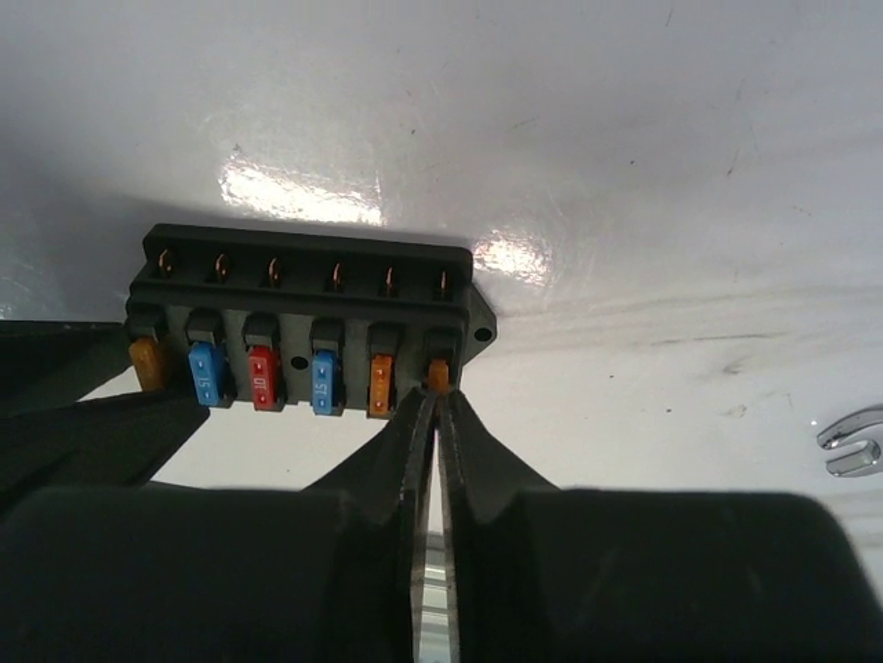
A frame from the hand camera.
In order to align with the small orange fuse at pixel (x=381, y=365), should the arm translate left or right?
Left.
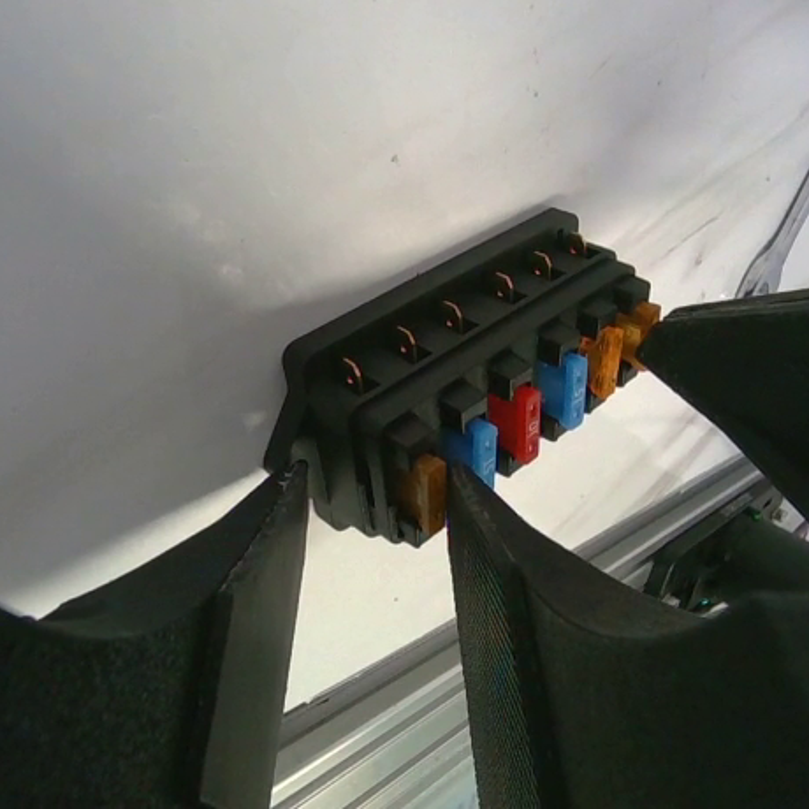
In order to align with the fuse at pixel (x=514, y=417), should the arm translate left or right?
Right.
